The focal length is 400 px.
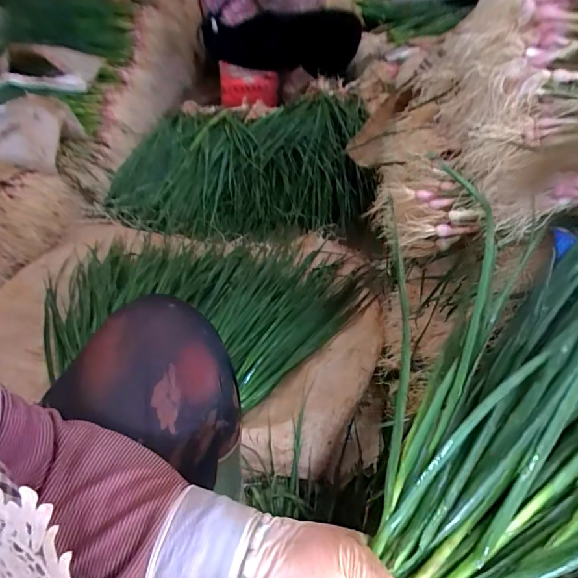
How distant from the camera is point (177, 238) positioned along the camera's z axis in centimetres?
107.3

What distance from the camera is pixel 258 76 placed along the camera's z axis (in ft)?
5.24

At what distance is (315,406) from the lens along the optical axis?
2.097 ft

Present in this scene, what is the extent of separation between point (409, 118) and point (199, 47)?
1.45 meters

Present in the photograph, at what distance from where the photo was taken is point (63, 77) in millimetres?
1285

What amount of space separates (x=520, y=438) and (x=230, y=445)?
0.829 ft

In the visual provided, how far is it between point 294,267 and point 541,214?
0.64m

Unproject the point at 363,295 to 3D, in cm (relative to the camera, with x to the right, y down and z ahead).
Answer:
(15.8, 1.4, 85.4)

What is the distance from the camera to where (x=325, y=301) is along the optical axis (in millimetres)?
842

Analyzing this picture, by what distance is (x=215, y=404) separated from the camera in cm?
37.3

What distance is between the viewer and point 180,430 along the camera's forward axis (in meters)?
0.34

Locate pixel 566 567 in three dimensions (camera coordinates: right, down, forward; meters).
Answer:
(0.169, 0.170, 0.245)

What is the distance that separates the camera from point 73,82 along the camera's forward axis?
129.5cm

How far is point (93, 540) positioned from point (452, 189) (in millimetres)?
463

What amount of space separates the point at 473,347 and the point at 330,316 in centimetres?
50.7

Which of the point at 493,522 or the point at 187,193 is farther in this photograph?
the point at 187,193

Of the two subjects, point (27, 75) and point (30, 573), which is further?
point (27, 75)

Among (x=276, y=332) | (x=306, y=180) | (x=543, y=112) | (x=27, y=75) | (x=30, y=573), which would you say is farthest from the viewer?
(x=27, y=75)

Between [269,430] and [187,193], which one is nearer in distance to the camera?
[269,430]

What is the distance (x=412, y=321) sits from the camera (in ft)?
2.26

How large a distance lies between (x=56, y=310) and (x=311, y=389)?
2.002ft

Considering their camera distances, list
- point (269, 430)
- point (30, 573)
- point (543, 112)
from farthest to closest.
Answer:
point (269, 430) → point (543, 112) → point (30, 573)

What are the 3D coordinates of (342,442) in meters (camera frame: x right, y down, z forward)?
(0.088, 0.251, 0.658)
